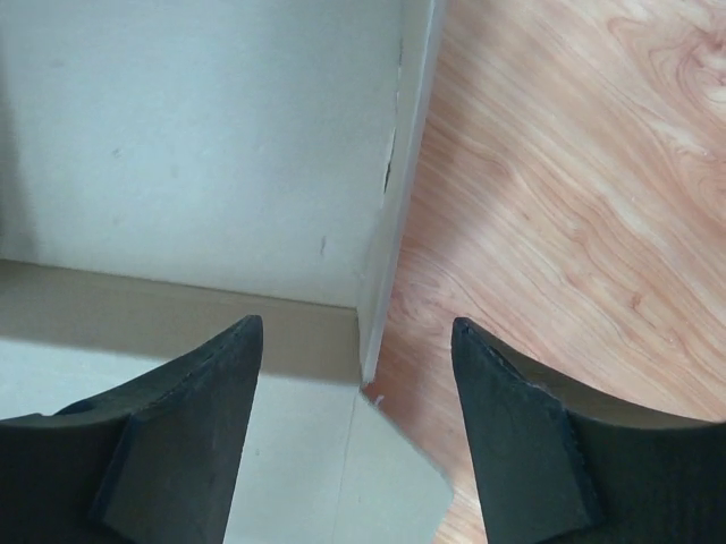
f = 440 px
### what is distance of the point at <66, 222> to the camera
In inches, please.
9.6 inches

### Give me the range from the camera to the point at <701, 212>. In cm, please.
22.8 centimeters

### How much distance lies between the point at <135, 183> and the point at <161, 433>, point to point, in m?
0.196 meters

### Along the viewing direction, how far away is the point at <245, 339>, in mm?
127 millimeters

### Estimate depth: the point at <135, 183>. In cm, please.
23.5 centimeters

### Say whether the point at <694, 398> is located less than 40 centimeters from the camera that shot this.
yep

